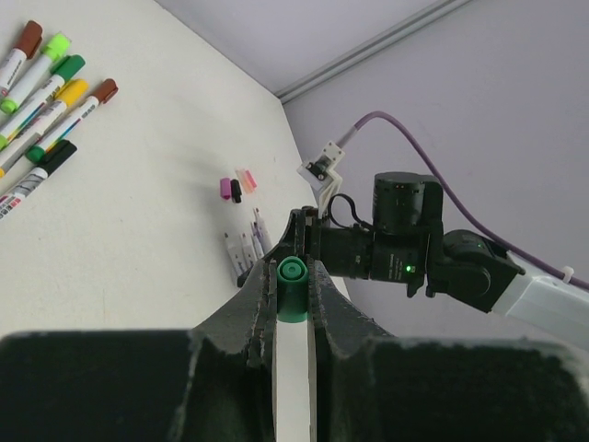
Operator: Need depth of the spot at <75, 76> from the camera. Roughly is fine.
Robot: It's roughly 0.34 meters from the lens.
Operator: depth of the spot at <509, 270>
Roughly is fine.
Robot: Close to 0.35 meters.
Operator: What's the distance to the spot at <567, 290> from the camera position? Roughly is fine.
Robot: The camera is 0.36 meters from the spot at <567, 290>.
